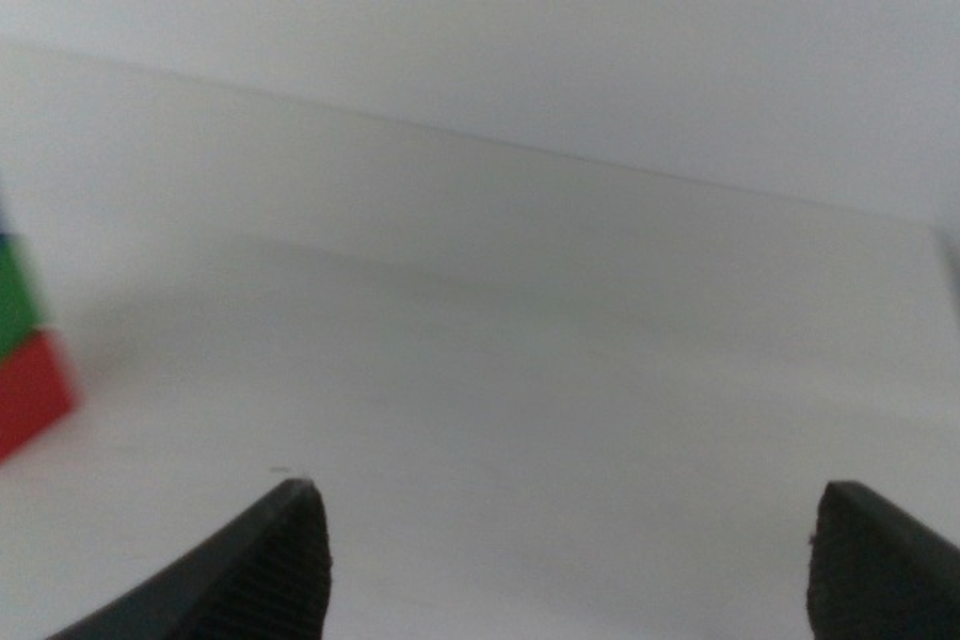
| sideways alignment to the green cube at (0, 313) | left: 233 millimeters |
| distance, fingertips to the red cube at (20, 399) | 342 millimeters |
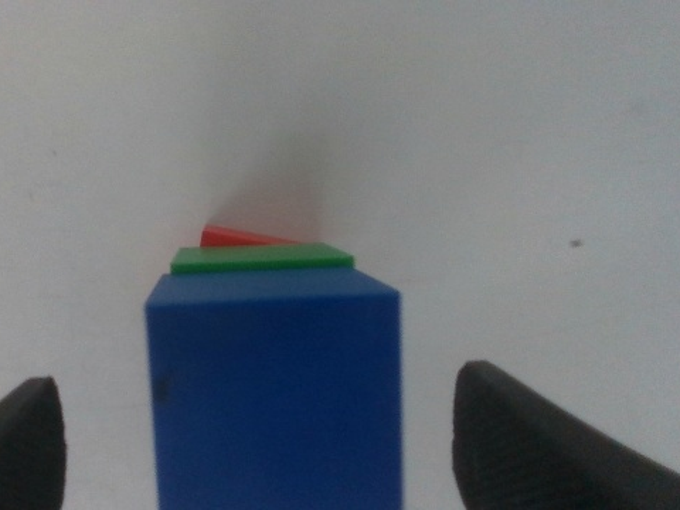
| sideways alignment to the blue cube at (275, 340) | right: 3 millimeters |
